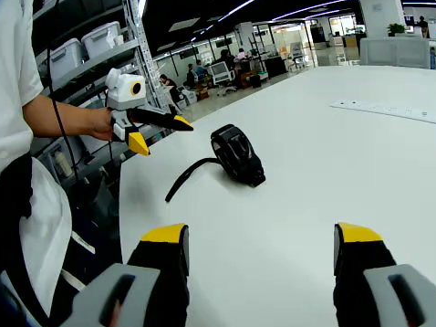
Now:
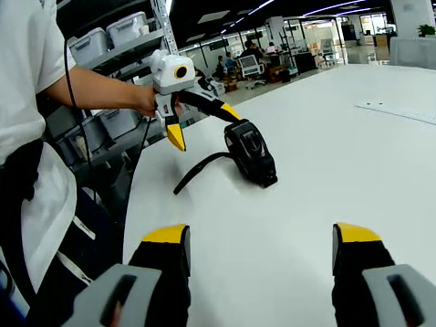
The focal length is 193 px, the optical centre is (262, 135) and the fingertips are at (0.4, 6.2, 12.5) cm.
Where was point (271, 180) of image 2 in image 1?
[260, 179]
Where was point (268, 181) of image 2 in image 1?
[257, 181]
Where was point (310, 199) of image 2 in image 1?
[299, 195]
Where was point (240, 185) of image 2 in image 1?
[230, 187]
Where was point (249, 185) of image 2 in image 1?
[239, 186]
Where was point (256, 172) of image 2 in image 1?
[246, 173]
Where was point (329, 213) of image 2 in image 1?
[322, 212]
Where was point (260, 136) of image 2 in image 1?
[246, 139]
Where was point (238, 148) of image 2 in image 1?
[227, 151]
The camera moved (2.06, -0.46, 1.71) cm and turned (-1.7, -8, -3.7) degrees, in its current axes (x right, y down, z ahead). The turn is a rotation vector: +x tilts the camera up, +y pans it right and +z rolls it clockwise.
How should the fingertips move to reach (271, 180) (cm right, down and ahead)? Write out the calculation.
In image 1: (260, 179)
Lens distortion: small
With the camera's turn undone = (260, 179) rotated by (1.7, 8, 3.7) degrees = (284, 174)
Disparity in x = 284 − 271 = 13 px
Pixels from centre = 284 − 262 = 22 px
Depth = (focal length × move right − pixels from centre × move ahead) ÷ disparity = (193 × 2.06 − 22 × 1.71) ÷ 13 = (397.58 − 37.62) ÷ 13 = 359.96 ÷ 13 = 27.7 cm
Right of the camera = (x − centre x) × depth ÷ focal length = (271 − 262) × 27.7 ÷ 193 = 1.3 cm
Down from the camera = (y − centre y) × depth ÷ focal length = (180 − 135) × 27.7 ÷ 193 = 6.5 cm
From the fingertips = (right, down, depth) − fingertips = (1.3, 6.5, 27.7) − (0.4, 6.2, 12.5) = (0.9, 0.3, 15.2) cm
Would closing now pinch that exact spot? no
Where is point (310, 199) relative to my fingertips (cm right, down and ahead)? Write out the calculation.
In image 1: (299, 195)
Lens distortion: too large to triangulate
Depth by eye ≈ 22.7 cm
Right of the camera ≈ 6.0 cm
Down from the camera ≈ 8.1 cm
From the fingertips = (right, down, depth) − fingertips = (6.0, 8.1, 22.7) − (0.4, 6.2, 12.5) = (5.6, 1.9, 10.2) cm
Would closing now pinch that exact spot? no
